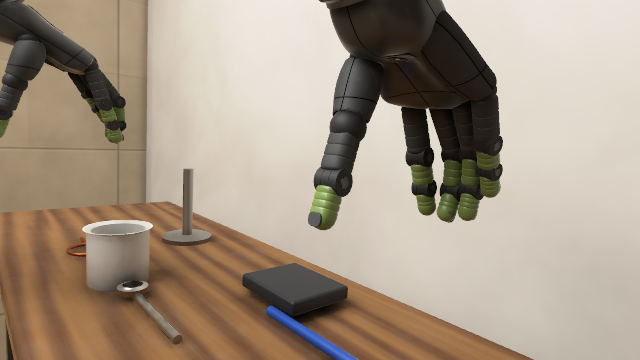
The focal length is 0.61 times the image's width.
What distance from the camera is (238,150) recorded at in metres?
1.13

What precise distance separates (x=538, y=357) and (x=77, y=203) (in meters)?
1.61

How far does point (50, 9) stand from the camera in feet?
4.65

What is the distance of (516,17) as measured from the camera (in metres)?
0.55

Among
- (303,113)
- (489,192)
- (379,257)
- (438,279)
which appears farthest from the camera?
(303,113)

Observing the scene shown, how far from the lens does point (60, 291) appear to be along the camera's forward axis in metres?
0.49

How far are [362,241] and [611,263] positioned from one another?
40.6 cm

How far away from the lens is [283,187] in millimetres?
974

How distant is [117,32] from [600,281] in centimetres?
172.7

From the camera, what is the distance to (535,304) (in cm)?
54.7

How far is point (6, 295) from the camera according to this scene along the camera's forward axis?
1.581ft

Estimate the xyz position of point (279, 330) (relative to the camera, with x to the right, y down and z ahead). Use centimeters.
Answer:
(-4.4, 16.3, 43.0)

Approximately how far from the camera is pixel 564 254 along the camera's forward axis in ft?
1.70

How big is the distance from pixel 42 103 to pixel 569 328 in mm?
1684

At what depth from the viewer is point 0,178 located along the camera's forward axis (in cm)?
138.5

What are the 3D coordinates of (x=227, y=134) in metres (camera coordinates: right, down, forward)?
(-0.273, -0.134, 1.172)

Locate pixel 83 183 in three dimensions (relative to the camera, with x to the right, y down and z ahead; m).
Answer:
(-0.928, 0.014, 1.556)

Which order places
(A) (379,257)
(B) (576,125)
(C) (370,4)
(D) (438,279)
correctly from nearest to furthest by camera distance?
(C) (370,4), (B) (576,125), (D) (438,279), (A) (379,257)

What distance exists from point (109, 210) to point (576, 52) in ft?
3.22

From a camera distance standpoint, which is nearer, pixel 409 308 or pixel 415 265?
pixel 409 308

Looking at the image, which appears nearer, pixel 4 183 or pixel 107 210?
pixel 107 210

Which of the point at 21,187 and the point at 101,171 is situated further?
the point at 101,171

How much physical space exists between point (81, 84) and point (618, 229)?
685 millimetres
